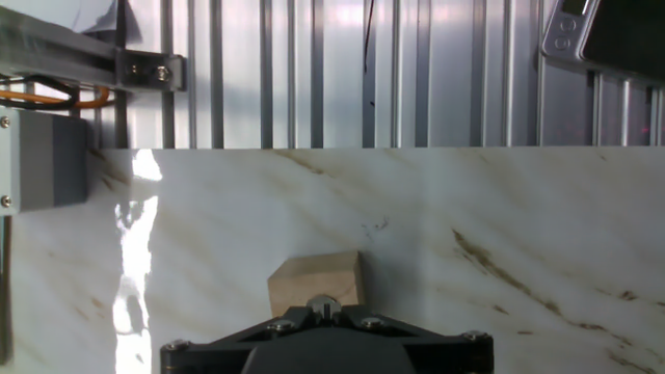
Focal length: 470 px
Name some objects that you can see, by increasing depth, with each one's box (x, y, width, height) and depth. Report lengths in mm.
black digital scale: [542, 0, 123, 82], 323 mm
gray metal box: [0, 108, 87, 107], 334 mm
metal bracket: [115, 50, 71, 41], 352 mm

